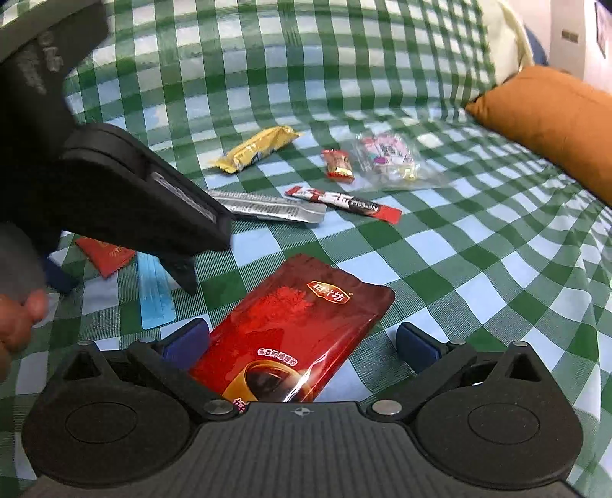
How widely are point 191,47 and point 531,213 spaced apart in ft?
1.56

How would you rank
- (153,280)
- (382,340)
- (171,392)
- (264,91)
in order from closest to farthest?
(171,392), (382,340), (153,280), (264,91)

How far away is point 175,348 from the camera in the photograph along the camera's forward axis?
0.10m

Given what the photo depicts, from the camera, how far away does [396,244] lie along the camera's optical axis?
20.4cm

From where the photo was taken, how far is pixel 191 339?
0.12m

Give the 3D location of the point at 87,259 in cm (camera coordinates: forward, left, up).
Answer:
(18.9, 18.0, -0.3)

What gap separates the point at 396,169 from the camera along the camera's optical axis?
29.4 cm

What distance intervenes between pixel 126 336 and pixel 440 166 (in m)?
0.36

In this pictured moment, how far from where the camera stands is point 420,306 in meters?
0.16

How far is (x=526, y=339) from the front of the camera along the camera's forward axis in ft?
0.43

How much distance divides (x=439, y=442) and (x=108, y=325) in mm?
182

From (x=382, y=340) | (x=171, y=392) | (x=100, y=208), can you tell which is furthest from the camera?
(x=382, y=340)

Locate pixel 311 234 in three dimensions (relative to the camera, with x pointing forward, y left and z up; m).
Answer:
(0.213, -0.006, 0.016)

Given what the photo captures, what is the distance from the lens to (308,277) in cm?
17.7

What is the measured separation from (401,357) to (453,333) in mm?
41

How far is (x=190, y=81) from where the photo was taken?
0.32 meters

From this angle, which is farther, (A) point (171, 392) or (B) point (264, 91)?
(B) point (264, 91)

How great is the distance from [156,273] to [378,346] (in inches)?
5.89

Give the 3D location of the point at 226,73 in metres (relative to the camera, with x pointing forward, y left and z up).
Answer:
(0.335, 0.108, 0.258)

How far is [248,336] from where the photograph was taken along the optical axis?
5.71 inches

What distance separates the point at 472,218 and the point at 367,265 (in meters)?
0.13

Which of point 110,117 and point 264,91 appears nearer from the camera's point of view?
point 110,117
